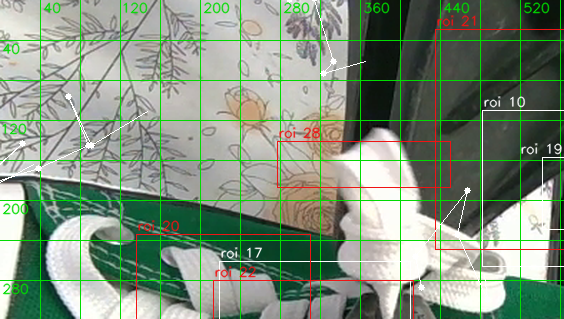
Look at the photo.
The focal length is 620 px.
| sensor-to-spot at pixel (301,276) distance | 179 mm |
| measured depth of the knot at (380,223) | 123 mm |
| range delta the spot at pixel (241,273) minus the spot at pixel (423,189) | 27 mm |
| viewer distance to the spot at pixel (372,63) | 159 mm |
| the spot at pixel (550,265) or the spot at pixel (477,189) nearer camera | The spot at pixel (477,189) |
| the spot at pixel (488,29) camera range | 134 mm |
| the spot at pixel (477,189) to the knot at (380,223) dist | 28 mm |
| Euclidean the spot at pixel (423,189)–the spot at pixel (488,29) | 39 mm |
